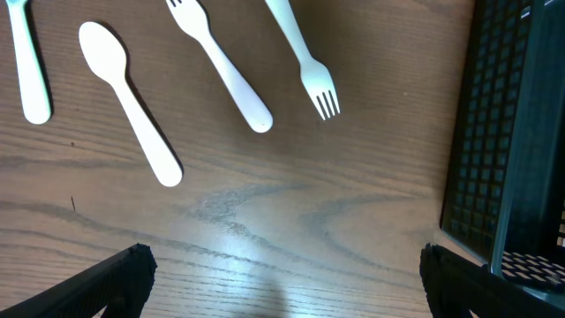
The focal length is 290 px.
Would the white plastic handle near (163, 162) be on the left or right hand side of a person facing the camera head-on? Answer: right
Suppose someone nudged the white plastic handle farther from the gripper. In the camera's view, would it shift left or right? Answer: left
